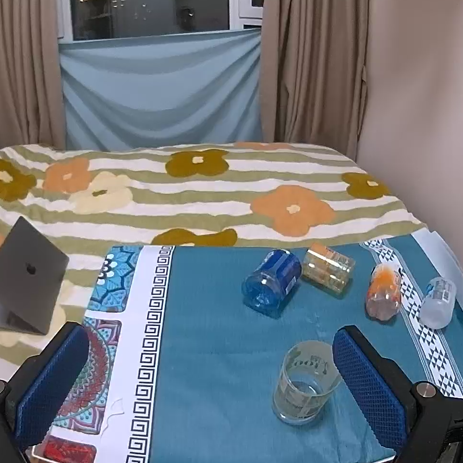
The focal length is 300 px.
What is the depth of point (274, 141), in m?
1.57
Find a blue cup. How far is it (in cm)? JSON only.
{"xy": [271, 279], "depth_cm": 40.9}
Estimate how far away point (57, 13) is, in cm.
103.5
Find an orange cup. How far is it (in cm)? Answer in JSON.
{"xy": [385, 291], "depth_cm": 38.5}
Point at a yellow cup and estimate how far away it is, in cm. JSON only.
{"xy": [328, 268], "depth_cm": 43.9}
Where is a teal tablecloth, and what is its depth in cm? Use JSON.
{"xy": [215, 380], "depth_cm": 35.4}
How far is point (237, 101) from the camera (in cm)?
150.7
